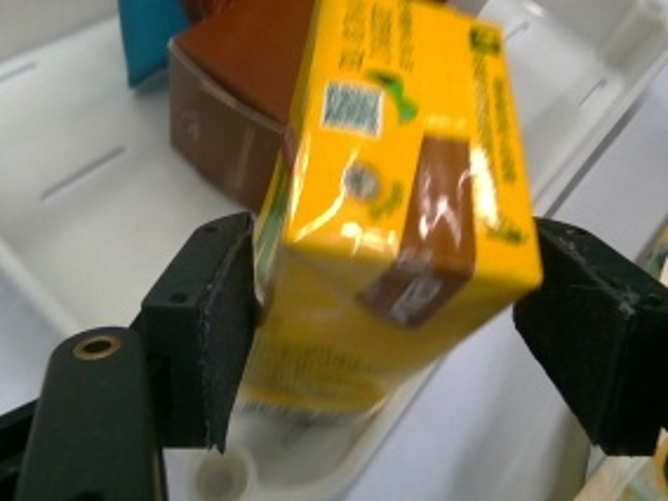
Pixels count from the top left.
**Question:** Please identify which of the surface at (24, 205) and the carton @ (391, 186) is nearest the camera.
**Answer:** the carton @ (391, 186)

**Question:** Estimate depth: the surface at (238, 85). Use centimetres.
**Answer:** 14.8 centimetres

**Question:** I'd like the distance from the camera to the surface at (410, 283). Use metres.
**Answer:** 0.078 metres

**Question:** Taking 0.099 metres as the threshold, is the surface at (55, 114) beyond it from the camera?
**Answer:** yes

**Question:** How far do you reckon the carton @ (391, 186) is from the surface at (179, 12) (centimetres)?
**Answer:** 15.8 centimetres

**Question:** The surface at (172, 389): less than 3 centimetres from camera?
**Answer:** no

